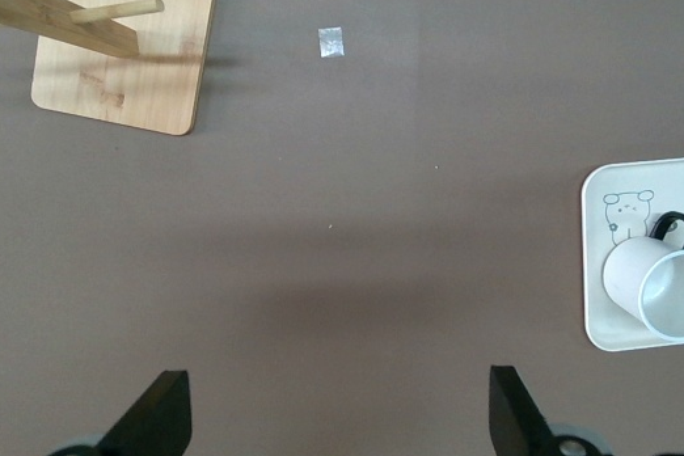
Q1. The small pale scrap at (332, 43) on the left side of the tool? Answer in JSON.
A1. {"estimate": true}

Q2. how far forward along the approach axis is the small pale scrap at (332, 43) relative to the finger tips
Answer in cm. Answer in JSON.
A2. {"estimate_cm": 38.1}

